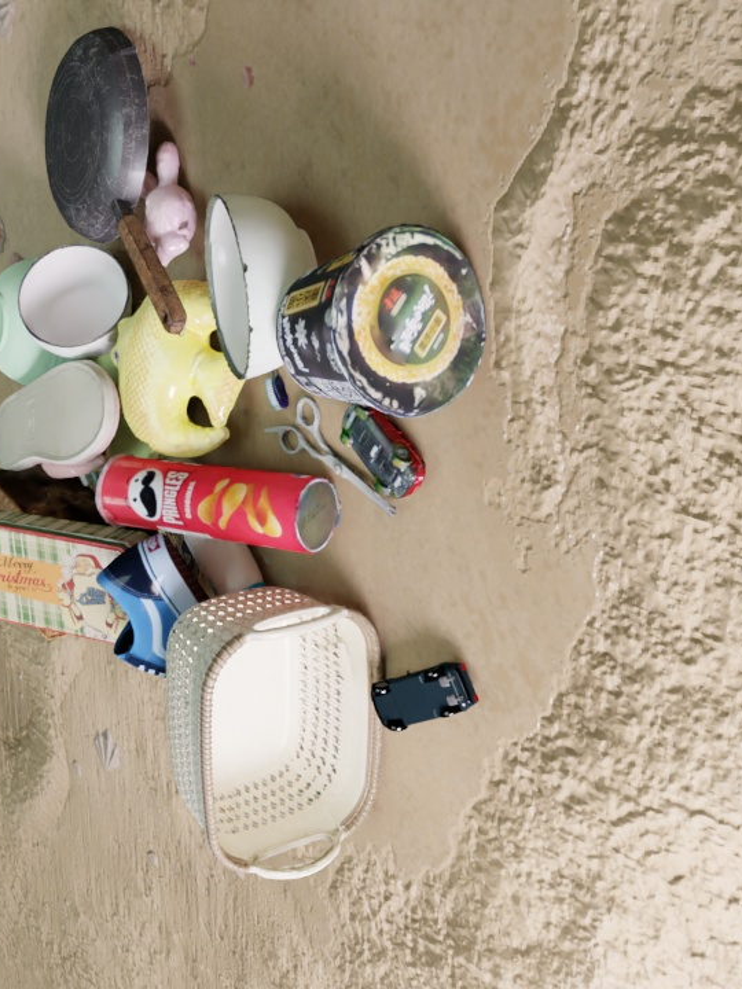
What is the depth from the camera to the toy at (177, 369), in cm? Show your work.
Opposite edges: (144, 300), (205, 454)
Actual size parallel to the image plane: about 15.6 cm
Apparent size = sqrt((205 - 144)^2 + (454 - 300)^2) = 166 px
Focal length: about 1260 px
Distance = focal length * actual size / apparent size = 1260 * 15.6 / 166 = 118.4 cm
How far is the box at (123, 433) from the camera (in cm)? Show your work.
Opposite edges: (101, 355), (153, 458)
Actual size parallel to the image plane: about 12.1 cm
Apparent size = sqrt((153 - 101)^2 + (458 - 355)^2) = 115 px
Distance = focal length * actual size / apparent size = 1260 * 12.1 / 115 = 132.6 cm
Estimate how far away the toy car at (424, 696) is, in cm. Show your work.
Opposite edges: (375, 710), (472, 682)
Actual size parallel to the image plane: about 8.5 cm
Apparent size = sqrt((472 - 375)^2 + (710 - 682)^2) = 101 px
Distance = focal length * actual size / apparent size = 1260 * 8.5 / 101 = 106.0 cm
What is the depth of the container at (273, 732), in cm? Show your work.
Opposite edges: (273, 586), (273, 880)
Actual size parallel to the image plane: about 26.4 cm
Apparent size = 880 - 586 = 294 px
Distance = focal length * actual size / apparent size = 1260 * 26.4 / 294 = 113.1 cm
